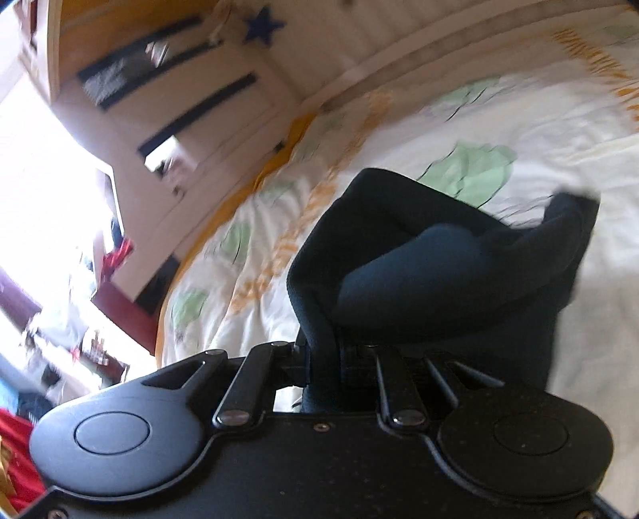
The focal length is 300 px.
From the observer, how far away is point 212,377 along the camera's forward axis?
0.251 feet

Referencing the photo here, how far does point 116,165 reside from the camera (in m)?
0.825

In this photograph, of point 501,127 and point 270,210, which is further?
point 270,210

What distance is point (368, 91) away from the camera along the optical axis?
116.7cm

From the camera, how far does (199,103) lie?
1046 mm

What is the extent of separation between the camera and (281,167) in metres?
1.141

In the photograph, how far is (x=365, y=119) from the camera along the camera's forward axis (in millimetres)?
1080

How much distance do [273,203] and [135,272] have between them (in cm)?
52.4

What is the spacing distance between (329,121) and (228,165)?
473mm

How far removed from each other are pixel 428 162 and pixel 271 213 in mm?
467

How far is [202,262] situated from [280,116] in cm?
88.9

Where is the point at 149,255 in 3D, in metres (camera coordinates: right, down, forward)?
(-0.592, -0.028, 0.892)

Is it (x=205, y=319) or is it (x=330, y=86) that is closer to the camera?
(x=205, y=319)

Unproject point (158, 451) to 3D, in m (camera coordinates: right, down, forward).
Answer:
(-0.031, 0.035, 0.041)

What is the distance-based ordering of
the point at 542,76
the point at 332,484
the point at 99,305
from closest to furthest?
the point at 332,484, the point at 542,76, the point at 99,305

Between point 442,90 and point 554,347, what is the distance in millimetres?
914

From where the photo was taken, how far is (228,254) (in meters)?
0.783

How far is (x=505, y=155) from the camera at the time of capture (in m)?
0.412

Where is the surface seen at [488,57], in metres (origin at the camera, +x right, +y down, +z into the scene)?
(0.556, -0.690, 0.702)

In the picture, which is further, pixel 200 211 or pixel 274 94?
pixel 274 94

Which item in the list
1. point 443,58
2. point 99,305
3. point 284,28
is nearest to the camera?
point 99,305

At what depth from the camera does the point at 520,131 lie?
425mm

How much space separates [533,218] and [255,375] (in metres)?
0.359
